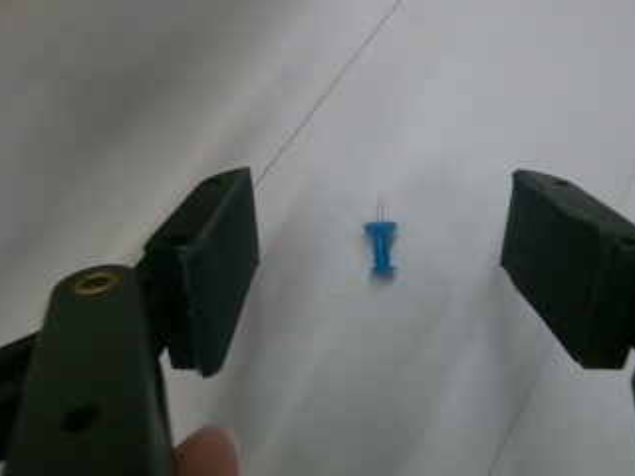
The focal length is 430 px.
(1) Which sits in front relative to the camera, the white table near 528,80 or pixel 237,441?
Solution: The nearer one is pixel 237,441.
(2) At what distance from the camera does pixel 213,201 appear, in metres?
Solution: Approximately 0.09 m.
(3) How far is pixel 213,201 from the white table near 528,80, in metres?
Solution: That's roughly 0.11 m.
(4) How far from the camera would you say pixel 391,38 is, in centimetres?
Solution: Approximately 13 cm.
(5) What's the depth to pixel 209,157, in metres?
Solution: It's roughly 0.12 m from the lens.
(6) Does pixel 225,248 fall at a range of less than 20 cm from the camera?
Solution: yep
